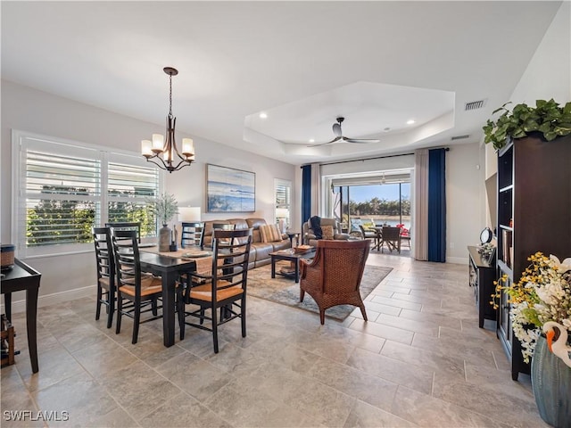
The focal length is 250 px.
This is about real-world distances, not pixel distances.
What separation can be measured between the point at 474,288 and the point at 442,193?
9.74 feet

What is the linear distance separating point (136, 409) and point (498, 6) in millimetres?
3848

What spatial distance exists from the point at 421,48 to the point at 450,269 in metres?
4.55

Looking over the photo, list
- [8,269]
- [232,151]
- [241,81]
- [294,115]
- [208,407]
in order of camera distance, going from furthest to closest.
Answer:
1. [232,151]
2. [294,115]
3. [241,81]
4. [8,269]
5. [208,407]

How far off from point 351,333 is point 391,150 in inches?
198

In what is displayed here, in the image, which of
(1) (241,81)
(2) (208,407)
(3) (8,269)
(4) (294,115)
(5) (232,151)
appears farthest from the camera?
(5) (232,151)

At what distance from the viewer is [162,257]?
2650mm

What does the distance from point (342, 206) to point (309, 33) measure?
7.75 meters

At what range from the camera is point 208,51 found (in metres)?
2.49

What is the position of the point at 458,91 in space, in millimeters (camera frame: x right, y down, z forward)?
(2259, -1605, 3271)

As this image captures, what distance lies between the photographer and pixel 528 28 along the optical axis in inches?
84.0

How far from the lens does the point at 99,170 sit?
150 inches

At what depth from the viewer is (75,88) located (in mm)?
3223

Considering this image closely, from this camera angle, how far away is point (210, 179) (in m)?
5.51

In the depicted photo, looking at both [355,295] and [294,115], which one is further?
[294,115]

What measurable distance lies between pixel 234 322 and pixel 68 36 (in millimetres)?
3218

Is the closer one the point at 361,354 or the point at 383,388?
the point at 383,388

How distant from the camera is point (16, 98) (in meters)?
3.09

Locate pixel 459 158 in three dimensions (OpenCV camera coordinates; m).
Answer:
(4.09, -1.31, 5.89)

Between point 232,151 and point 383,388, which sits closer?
point 383,388

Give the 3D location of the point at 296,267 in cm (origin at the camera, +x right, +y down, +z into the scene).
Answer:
(19, 94, 437)

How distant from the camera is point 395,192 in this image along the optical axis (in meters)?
9.22

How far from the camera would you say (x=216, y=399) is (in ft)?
5.50
